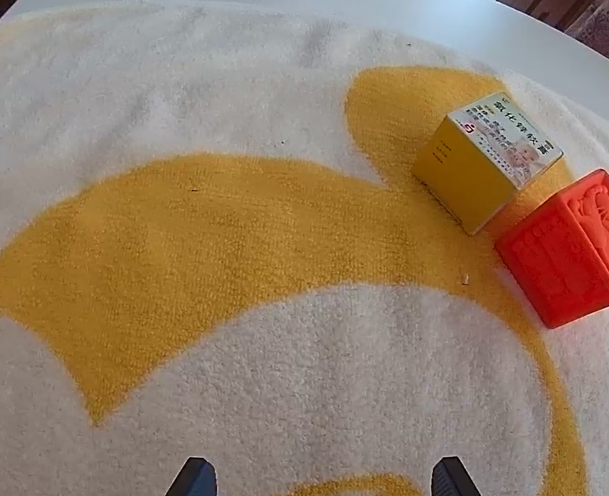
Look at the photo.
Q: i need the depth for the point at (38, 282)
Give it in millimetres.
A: 156 mm
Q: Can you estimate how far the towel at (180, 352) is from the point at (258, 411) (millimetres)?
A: 38 mm
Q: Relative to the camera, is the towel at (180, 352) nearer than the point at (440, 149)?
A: Yes
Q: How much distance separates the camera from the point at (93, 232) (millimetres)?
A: 169 mm
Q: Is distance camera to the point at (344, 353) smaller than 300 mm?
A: Yes
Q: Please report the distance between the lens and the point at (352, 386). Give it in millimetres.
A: 156 mm
